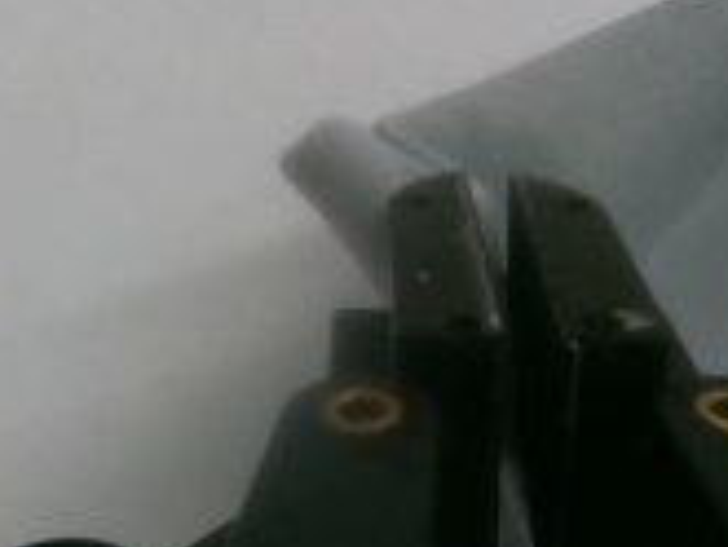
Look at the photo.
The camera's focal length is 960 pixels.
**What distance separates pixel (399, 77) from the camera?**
7.6 inches

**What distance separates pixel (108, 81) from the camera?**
6.9 inches

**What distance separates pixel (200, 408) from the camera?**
5.4 inches

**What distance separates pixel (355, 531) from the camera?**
2.4 inches

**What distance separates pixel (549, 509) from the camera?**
3.1 inches

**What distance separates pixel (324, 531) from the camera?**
2.4 inches

